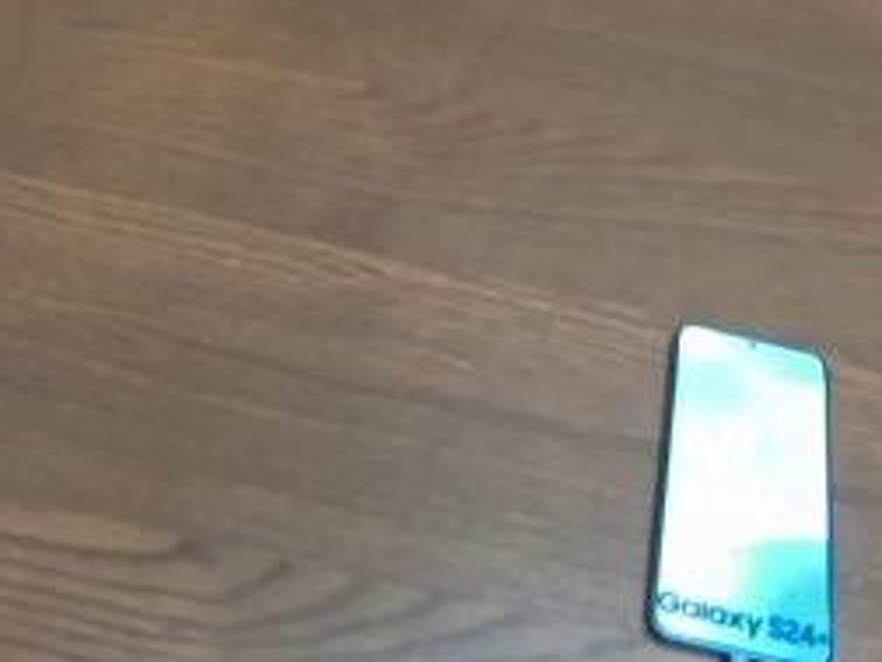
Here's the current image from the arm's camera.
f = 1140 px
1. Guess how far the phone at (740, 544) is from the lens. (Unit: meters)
0.476 m
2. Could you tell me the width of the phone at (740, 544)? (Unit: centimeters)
7.6 cm
